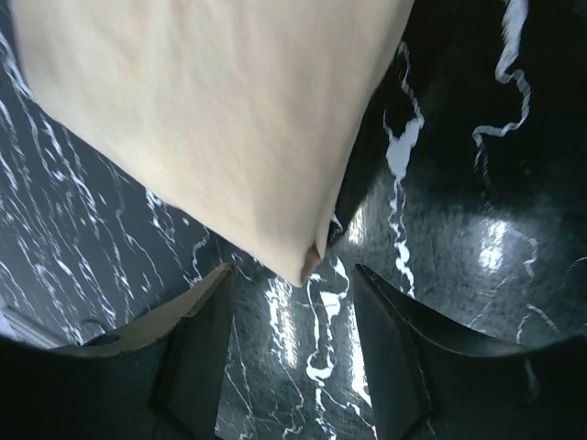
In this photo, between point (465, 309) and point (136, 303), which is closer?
point (465, 309)

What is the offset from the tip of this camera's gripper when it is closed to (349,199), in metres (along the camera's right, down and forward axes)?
(0.029, -0.032, 0.037)

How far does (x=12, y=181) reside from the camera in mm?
395

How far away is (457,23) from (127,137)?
17.6 cm

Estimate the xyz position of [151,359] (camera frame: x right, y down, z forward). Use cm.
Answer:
(-2.6, 2.5, 6.4)

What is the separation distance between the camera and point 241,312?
28.3 centimetres

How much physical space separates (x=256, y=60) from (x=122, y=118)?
0.332 feet

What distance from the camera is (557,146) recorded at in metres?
0.130

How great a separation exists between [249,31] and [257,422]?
1.153 feet

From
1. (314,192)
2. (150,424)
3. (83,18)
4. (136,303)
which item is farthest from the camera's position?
(136,303)

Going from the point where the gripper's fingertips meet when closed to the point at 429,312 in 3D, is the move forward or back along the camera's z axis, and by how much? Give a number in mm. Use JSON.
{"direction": "back", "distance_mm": 57}

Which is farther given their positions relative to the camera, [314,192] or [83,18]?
[83,18]

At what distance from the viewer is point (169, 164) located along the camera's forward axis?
0.198m

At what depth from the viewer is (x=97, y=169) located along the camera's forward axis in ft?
0.968

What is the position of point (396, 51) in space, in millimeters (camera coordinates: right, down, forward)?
(40, -69, 143)

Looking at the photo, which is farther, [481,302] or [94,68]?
[94,68]

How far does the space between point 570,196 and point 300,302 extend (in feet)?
0.528

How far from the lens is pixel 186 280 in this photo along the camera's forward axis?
0.303 meters

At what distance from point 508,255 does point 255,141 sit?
124mm

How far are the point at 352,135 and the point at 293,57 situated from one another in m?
0.039

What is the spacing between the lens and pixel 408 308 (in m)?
0.094

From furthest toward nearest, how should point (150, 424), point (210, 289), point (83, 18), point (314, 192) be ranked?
point (83, 18) > point (314, 192) > point (210, 289) > point (150, 424)

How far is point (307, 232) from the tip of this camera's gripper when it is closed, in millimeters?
30

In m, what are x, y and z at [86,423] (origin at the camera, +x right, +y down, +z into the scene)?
(-0.030, 0.029, 0.051)

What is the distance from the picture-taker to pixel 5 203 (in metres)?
0.436

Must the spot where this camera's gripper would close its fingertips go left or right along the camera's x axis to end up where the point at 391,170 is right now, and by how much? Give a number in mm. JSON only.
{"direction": "right", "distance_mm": 46}

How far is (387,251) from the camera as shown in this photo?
0.188m
